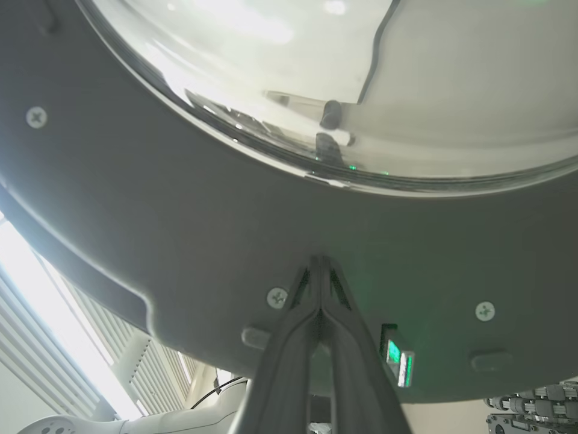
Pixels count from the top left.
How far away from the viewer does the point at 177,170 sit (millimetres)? 121
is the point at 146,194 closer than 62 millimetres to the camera no
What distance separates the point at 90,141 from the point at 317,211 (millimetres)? 93
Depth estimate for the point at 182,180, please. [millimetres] 120
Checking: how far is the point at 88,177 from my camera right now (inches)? 4.8
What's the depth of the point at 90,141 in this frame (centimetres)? 12.0
